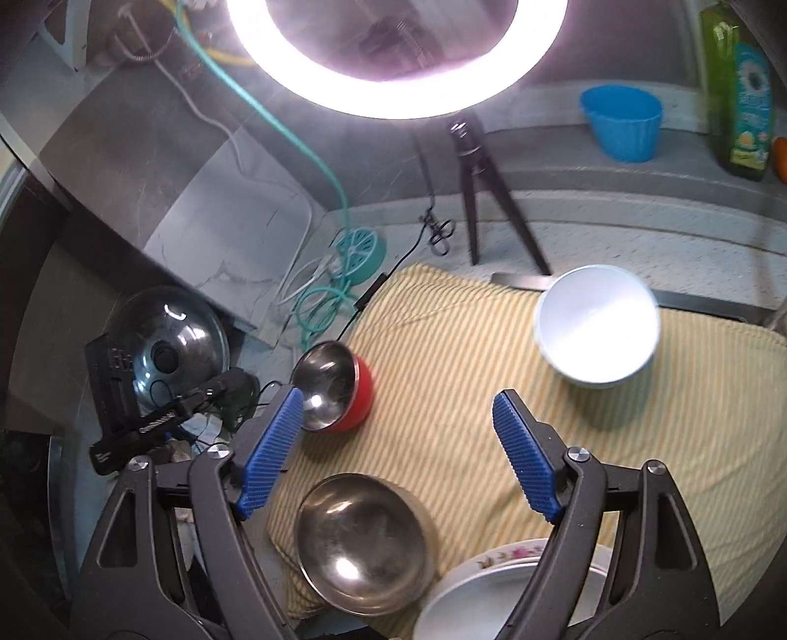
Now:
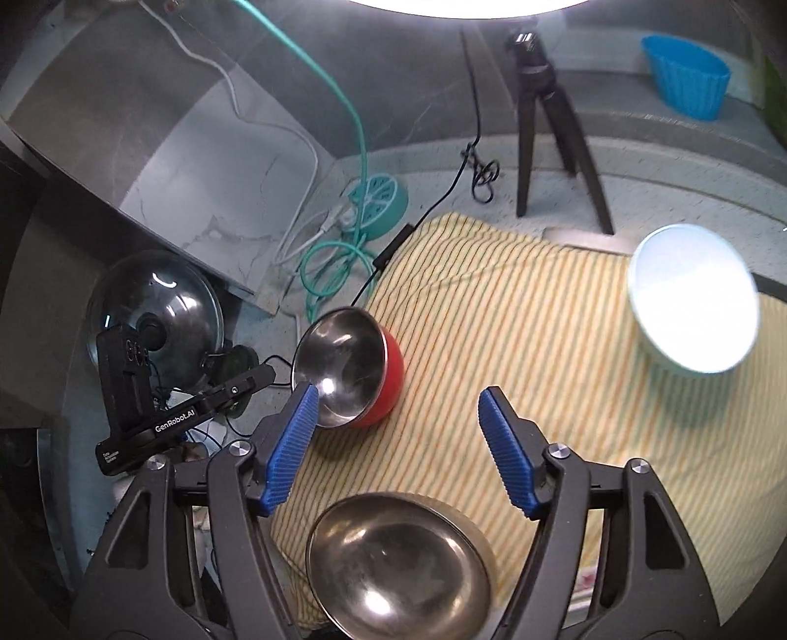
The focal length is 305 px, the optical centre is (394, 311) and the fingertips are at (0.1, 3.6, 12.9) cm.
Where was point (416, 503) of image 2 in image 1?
[381, 484]
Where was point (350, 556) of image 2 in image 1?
[328, 527]
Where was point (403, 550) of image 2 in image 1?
[369, 522]
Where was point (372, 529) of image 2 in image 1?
[346, 505]
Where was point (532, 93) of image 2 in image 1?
[469, 170]
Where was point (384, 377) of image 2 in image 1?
[355, 392]
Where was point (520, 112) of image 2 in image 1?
[462, 184]
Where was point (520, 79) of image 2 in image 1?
[458, 159]
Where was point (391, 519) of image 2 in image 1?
[362, 497]
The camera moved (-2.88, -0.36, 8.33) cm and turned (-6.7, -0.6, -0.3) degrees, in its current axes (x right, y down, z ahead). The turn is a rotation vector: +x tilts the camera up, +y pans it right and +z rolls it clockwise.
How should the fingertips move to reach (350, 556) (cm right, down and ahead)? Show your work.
In image 1: (328, 527)
Lens distortion: too large to triangulate
Depth ≈ 16.9 cm
Right of the camera ≈ -3.3 cm
Down from the camera ≈ 18.1 cm
From the fingertips = (right, down, depth) - fingertips = (-3.3, 18.1, 16.9) - (0.1, 3.6, 12.9) = (-3.4, 14.5, 4.0) cm
Would closing now pinch that exact spot? no
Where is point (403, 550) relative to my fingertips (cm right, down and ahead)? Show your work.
In image 1: (369, 522)
Lens distortion: too large to triangulate
Depth ≈ 16.3 cm
Right of the camera ≈ 0.6 cm
Down from the camera ≈ 16.5 cm
From the fingertips = (right, down, depth) - fingertips = (0.6, 16.5, 16.3) - (0.1, 3.6, 12.9) = (0.5, 12.9, 3.4) cm
Would closing now pinch that exact spot? no
